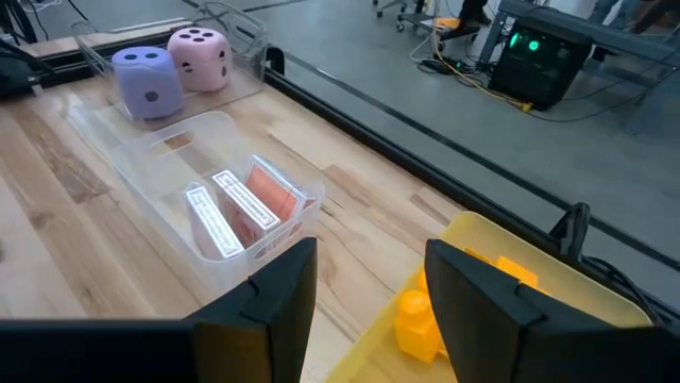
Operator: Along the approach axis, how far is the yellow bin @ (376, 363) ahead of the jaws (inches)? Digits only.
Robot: 5.6
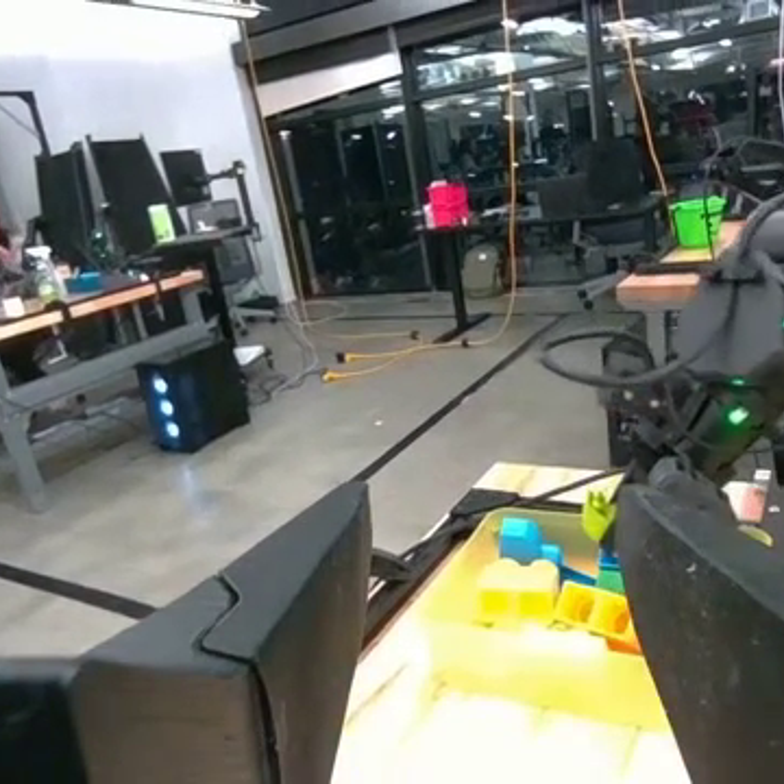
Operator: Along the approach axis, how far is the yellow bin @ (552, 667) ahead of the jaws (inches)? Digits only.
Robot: 12.5
